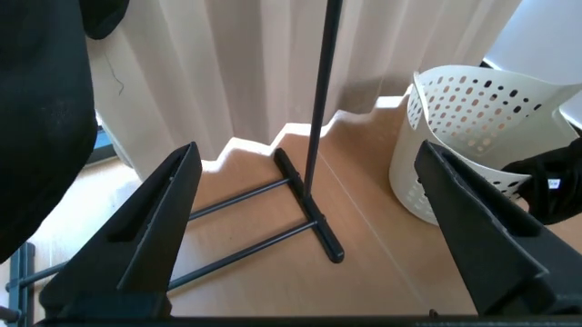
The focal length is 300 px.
(1) Depth to the spot at pixel column 332, row 114, please.
Solution: 1089 millimetres
(2) From the camera, how far is the spot at pixel column 572, row 181?
Solution: 598 millimetres
(3) Given 1200 millimetres, is the spot at pixel column 320, row 297 nearer the camera than that? Reply YES or NO.
Solution: YES
(4) Does the spot at pixel column 571, row 162 sit beyond the 1000 millimetres mark from the camera? Reply YES or NO.
Solution: NO
(5) What distance is the spot at pixel column 261, row 80 from the camera at?
Solution: 797 millimetres
